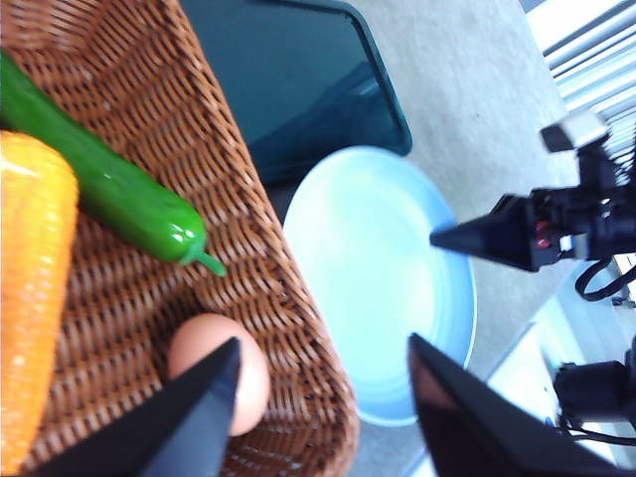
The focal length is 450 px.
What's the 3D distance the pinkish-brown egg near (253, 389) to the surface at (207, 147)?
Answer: Approximately 0.125 m
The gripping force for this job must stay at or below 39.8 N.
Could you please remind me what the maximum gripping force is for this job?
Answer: The maximum gripping force is 39.8 N.
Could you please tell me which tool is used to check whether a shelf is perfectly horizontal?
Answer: A spirit level
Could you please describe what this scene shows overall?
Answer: A brown woven basket on the left holds a long green vegetable, a yellow-orange corn-like item and a pinkish-brown egg. Beside it on a grey surface are a pale blue plate and a dark tray. Black mechanical parts are visible on the right, and blurry dark gripper fingers reach in from the bottom edge.
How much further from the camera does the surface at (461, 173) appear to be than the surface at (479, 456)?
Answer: Approximately 0.441 m
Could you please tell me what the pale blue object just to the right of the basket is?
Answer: A pale blue plate
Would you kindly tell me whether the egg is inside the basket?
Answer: Yes, the egg is inside the basket.
